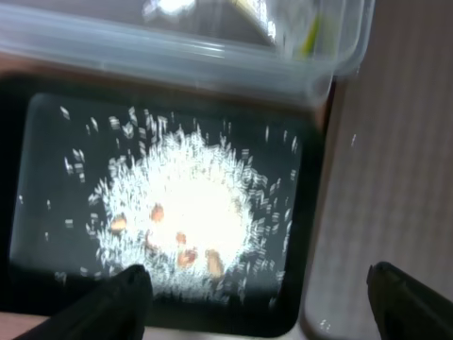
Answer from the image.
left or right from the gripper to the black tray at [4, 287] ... left
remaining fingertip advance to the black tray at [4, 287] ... 11.8 cm
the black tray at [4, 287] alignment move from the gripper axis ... left: 21.7 cm, down: 13.3 cm
